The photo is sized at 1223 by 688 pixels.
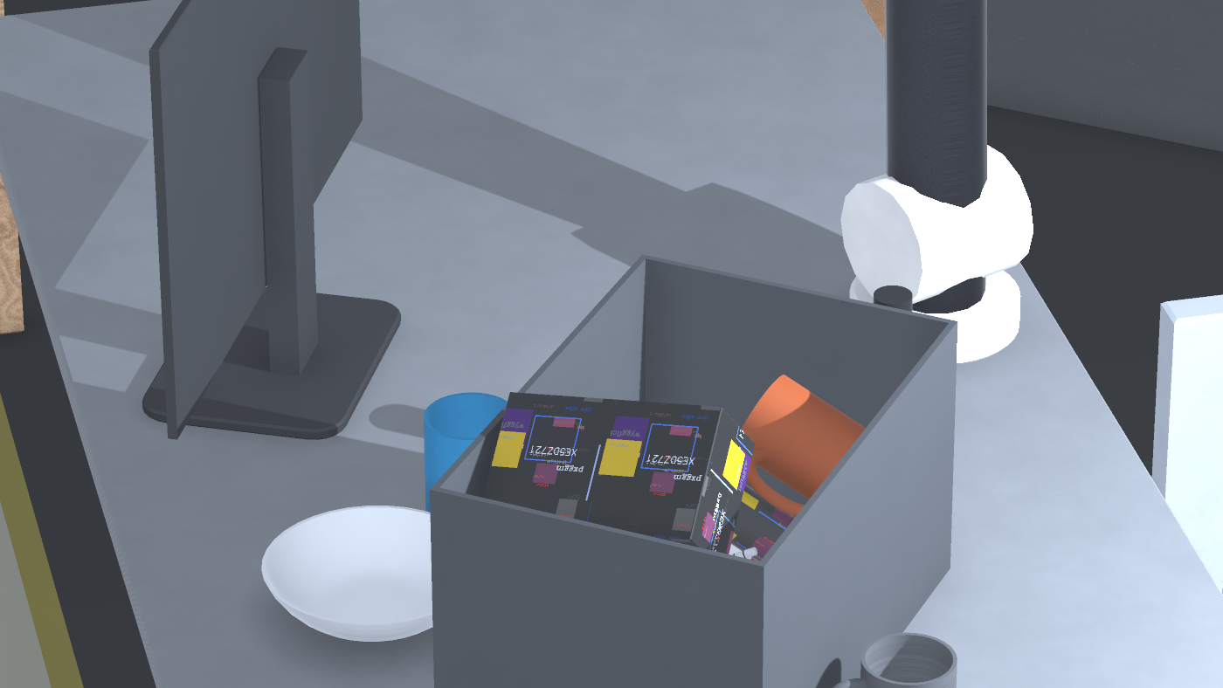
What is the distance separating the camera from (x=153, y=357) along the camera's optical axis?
475.0 centimetres

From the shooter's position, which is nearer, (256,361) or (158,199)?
(158,199)

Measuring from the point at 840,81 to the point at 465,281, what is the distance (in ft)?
1.611

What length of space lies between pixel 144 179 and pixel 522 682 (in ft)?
3.198

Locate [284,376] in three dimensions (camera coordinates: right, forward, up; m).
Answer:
(-0.267, 4.702, -0.027)

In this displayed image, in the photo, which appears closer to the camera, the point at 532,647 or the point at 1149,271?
the point at 532,647

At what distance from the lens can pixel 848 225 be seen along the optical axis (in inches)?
186.78

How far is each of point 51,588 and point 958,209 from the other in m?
1.155

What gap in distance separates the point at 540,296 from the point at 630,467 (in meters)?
0.701

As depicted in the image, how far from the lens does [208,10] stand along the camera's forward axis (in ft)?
14.479

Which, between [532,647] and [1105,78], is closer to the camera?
[532,647]

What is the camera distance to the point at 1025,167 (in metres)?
6.786

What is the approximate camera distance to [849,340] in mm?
4396

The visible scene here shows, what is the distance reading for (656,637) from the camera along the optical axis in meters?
4.122

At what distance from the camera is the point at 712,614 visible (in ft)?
13.422

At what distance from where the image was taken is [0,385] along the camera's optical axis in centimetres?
635.3

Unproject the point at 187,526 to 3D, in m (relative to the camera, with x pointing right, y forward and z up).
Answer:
(-0.332, 4.521, -0.143)
